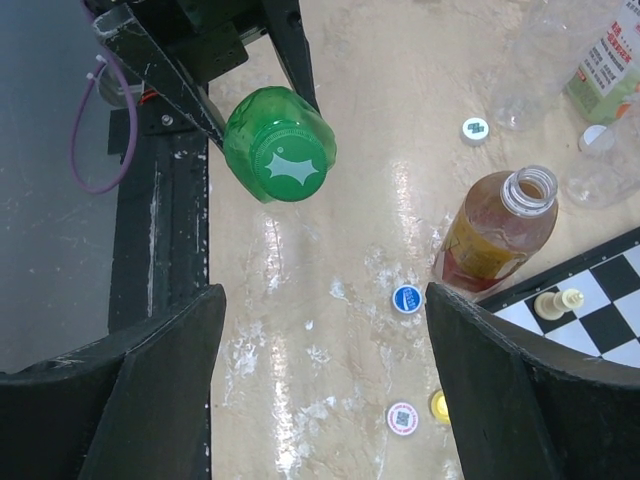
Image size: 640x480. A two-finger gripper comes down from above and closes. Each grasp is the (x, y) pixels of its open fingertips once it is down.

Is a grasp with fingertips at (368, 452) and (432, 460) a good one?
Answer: No

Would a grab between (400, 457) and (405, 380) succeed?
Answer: Yes

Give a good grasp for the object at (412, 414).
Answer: [[381, 433], [423, 402]]

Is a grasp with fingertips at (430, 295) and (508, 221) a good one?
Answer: No

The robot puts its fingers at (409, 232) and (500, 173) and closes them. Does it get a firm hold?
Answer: No

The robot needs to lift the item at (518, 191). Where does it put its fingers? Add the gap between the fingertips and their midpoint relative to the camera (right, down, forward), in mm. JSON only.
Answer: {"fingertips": [[528, 163], [530, 260]], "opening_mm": 71, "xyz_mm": [137, -24, 265]}

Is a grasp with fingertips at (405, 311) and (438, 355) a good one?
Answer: No

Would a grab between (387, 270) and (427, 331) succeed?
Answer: Yes

